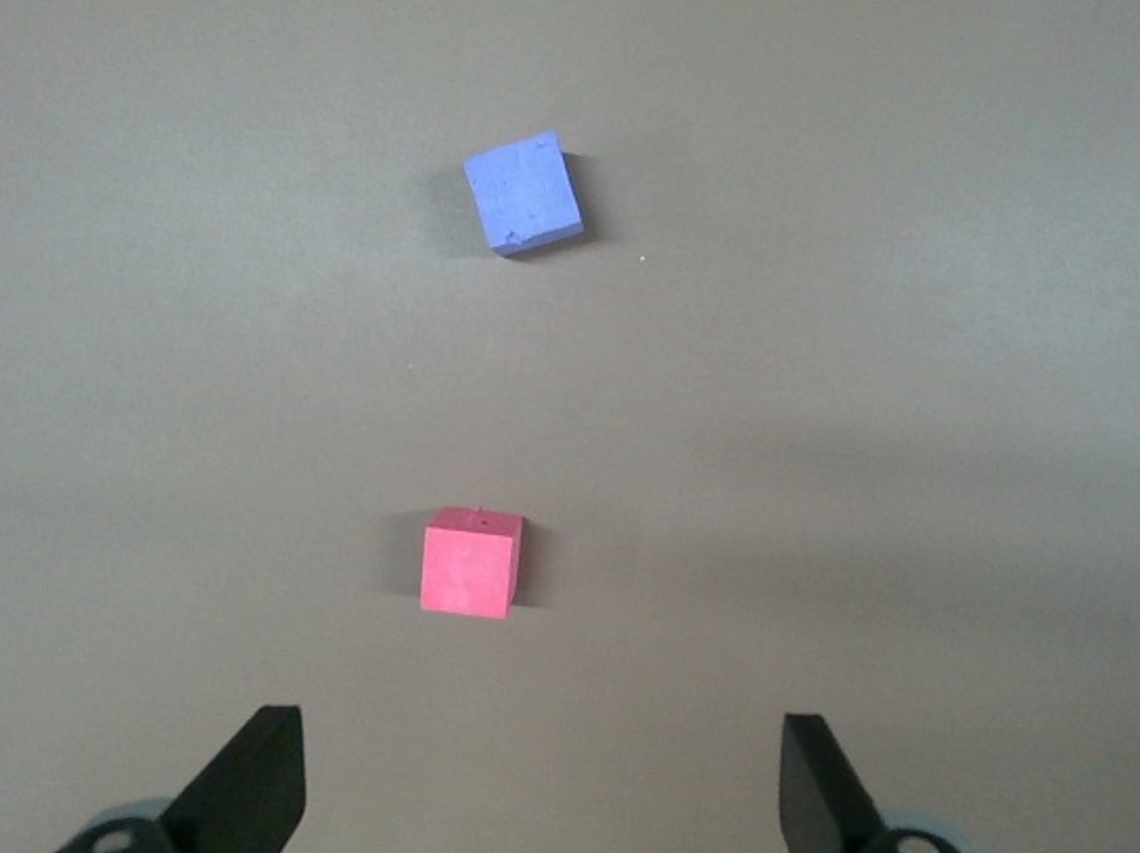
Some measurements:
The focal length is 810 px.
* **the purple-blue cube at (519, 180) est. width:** 0.058 m.
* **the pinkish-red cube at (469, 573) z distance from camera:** 0.551 m.
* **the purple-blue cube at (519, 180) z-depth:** 0.510 m.
